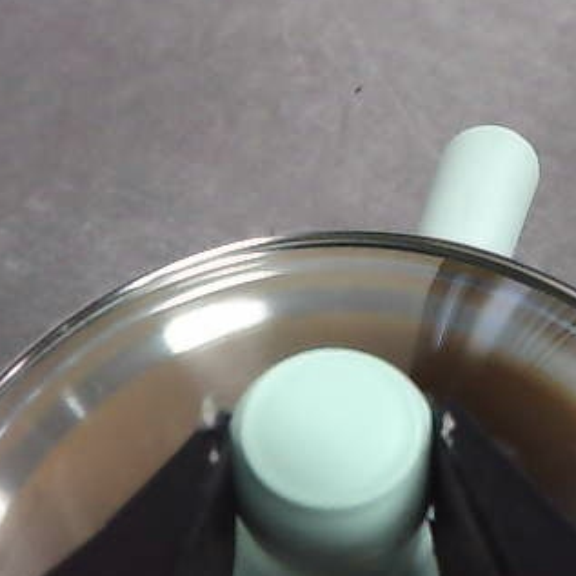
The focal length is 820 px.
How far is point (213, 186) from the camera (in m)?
0.434
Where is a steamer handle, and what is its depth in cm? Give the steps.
Pixel: (482, 186)
Endpoints: (437, 172), (532, 204)
Size in the image = √((532 − 437)² + (204 − 172)²) = 100 px
Actual size ≈ 3.1 cm
Distance = focal length × actual size ÷ size in the image = 820 × 3.1 ÷ 100 = 25.4 cm
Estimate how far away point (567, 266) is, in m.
0.384
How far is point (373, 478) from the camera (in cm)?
10.9
